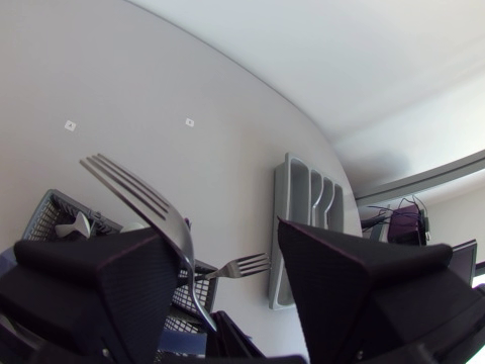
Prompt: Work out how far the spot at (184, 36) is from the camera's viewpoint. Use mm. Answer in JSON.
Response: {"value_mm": 489}

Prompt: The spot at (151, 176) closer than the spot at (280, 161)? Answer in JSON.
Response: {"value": true}

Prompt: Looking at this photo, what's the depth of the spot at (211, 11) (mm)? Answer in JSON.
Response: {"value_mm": 449}

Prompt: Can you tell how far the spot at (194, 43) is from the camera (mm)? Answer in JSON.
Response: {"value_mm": 504}

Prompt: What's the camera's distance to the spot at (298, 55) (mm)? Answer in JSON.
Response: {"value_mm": 561}

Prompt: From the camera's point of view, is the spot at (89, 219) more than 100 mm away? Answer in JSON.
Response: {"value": true}

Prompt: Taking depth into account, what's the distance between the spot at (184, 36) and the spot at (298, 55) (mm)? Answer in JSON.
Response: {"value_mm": 318}

